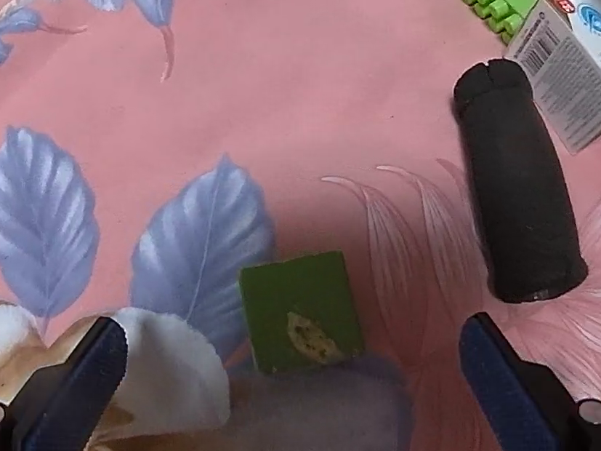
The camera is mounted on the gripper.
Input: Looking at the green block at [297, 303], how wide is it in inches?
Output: Maybe 1.1 inches.
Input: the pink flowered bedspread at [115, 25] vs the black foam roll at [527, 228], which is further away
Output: The pink flowered bedspread lies farther out.
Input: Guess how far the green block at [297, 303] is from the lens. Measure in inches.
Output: About 4.5 inches.
